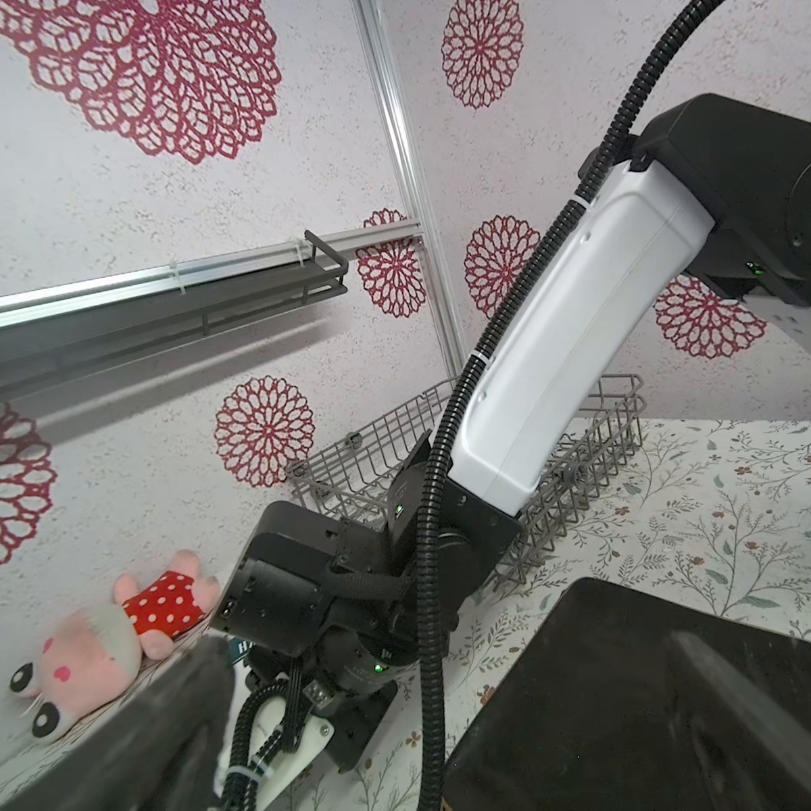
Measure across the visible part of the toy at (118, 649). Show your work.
Real size ~ 9.4 cm
Edge pixels: (85, 607), (137, 673)
Size in the image = sqrt((137 - 85)**2 + (673 - 607)**2) = 84 px
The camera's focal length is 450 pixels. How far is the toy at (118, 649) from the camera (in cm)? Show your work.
Distance from the camera = focal length * real size / size in the image = 450 * 9.4 / 84 = 50.4 cm
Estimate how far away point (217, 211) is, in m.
0.69
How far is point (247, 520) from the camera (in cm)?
72.5
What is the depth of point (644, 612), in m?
0.36
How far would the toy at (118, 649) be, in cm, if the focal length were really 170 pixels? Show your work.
Distance from the camera = focal length * real size / size in the image = 170 * 9.4 / 84 = 19.0 cm
